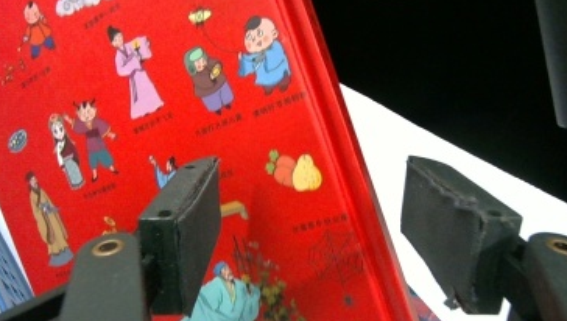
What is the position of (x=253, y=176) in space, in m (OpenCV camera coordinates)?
(-0.011, 0.006, 0.122)

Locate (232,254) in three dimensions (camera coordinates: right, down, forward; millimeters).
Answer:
(-19, 36, 129)

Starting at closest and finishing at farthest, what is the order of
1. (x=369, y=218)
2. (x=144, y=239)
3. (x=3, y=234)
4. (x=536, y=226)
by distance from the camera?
1. (x=144, y=239)
2. (x=369, y=218)
3. (x=3, y=234)
4. (x=536, y=226)

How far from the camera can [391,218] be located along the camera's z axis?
1.129ft

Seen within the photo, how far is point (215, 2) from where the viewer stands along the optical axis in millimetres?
119

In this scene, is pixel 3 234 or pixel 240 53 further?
pixel 3 234

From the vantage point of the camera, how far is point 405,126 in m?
0.470

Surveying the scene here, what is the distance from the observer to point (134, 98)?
13.6 cm

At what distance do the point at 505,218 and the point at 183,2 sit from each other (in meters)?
0.122

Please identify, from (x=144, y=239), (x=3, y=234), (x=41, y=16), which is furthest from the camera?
(x=3, y=234)

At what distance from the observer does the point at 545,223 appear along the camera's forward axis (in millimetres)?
359

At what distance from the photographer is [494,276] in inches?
2.74

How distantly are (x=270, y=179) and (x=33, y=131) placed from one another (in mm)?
121

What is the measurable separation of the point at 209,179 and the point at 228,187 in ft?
0.132

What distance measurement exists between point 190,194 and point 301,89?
0.055m

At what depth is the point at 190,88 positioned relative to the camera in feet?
0.416

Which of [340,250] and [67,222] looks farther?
[67,222]

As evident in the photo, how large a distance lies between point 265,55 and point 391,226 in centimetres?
26.9

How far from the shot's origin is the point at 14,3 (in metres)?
0.154

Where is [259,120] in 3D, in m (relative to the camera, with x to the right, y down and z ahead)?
(-0.008, -0.014, 0.119)

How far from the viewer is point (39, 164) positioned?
6.25 inches

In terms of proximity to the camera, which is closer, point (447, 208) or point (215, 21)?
point (447, 208)
